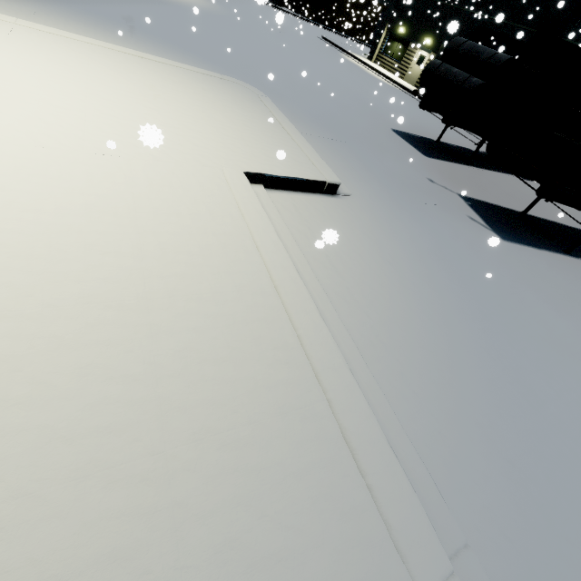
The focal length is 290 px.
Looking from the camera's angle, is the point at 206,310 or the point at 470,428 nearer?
the point at 206,310

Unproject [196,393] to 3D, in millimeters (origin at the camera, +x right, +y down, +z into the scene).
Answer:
(-686, 752, 2121)

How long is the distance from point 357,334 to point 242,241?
1738 millimetres

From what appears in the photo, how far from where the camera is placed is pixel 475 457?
110 inches

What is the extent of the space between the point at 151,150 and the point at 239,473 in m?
4.30

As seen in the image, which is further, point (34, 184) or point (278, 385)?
point (34, 184)

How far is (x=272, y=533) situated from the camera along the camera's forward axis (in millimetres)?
1721

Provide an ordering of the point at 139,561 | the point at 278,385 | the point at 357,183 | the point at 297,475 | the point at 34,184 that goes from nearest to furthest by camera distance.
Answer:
the point at 139,561
the point at 297,475
the point at 278,385
the point at 34,184
the point at 357,183

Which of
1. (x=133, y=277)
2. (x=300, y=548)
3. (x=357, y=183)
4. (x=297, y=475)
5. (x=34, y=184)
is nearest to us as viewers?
(x=300, y=548)

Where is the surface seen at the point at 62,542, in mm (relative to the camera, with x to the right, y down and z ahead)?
(-1134, 1252, 1443)

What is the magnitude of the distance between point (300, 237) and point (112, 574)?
12.6 feet

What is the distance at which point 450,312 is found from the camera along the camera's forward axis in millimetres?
4305

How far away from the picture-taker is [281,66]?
517 inches

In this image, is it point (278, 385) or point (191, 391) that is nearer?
point (191, 391)

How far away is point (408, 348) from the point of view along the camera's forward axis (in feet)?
11.6

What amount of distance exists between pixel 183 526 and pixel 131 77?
7.52 metres

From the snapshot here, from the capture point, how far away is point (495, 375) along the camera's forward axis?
3.68m

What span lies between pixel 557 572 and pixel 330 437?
2.17 m

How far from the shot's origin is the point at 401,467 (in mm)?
2213

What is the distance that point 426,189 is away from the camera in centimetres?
785

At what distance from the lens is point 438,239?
591cm

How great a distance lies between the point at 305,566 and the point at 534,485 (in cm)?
254

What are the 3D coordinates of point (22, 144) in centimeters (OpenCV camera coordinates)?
(-312, -170, 338)
